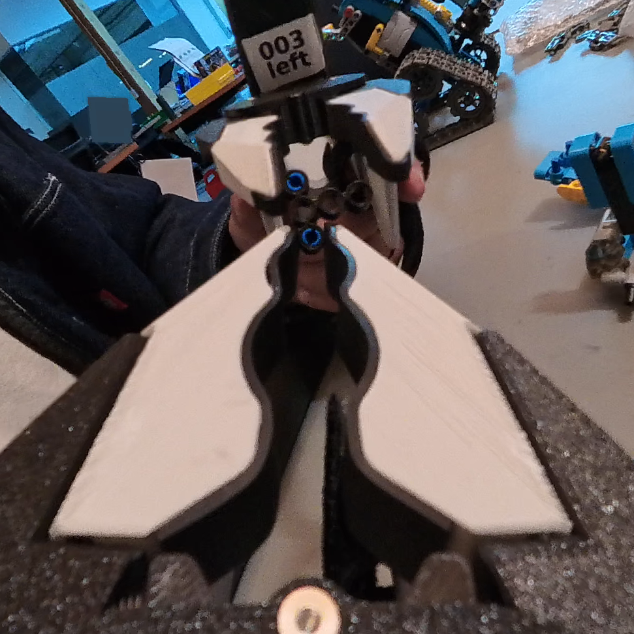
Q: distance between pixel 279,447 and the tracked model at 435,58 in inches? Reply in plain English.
The distance separating pixel 279,447 and the tracked model at 435,58 is roughly 14 inches.
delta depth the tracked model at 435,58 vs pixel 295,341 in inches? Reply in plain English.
The distance from the camera to the tracked model at 435,58 minus the distance to pixel 295,341 comes out to 5 inches.
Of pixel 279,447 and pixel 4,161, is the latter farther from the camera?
Yes.
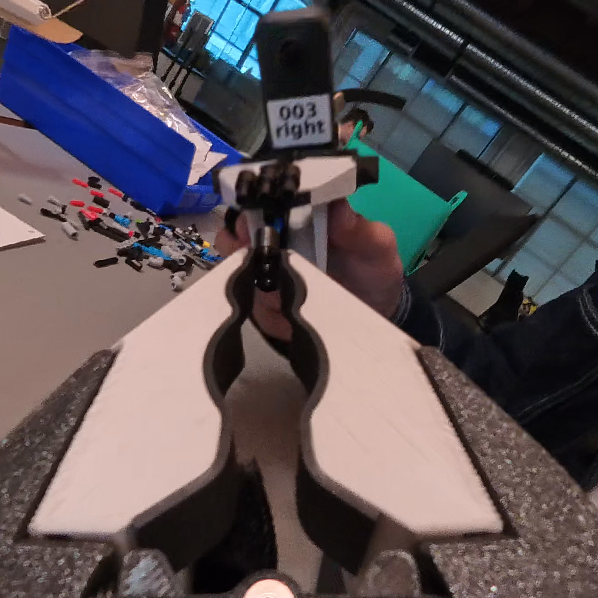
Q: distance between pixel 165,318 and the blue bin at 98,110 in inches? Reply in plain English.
The distance separating pixel 165,318 and the blue bin at 98,110 is roughly 22 inches.
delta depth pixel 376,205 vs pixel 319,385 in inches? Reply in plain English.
The distance from the camera to pixel 376,205 minus the distance to pixel 319,385 comes out to 56 inches.
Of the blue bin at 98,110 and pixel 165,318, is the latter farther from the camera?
No.
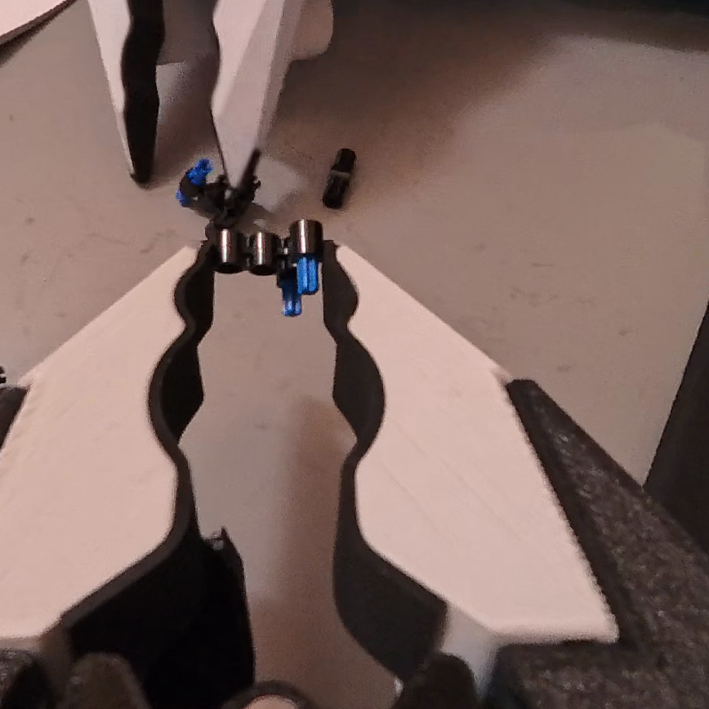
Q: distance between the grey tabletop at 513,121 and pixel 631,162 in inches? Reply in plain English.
The distance separating the grey tabletop at 513,121 and pixel 631,162 is roughly 2 inches.
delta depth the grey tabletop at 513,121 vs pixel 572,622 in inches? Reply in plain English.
The distance from the camera to the grey tabletop at 513,121 minus the distance to pixel 572,622 comes out to 8 inches.
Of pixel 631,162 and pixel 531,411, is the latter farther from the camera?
No.
